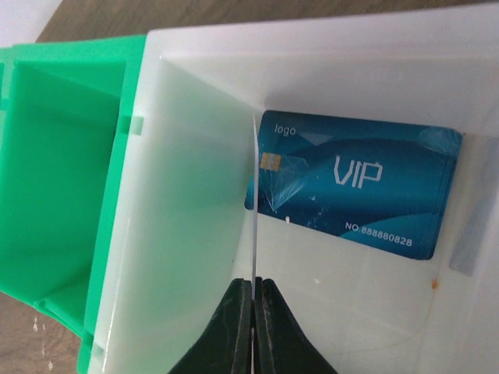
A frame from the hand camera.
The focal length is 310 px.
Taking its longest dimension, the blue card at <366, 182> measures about 3.4 in.
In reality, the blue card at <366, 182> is 2.1 in wide.
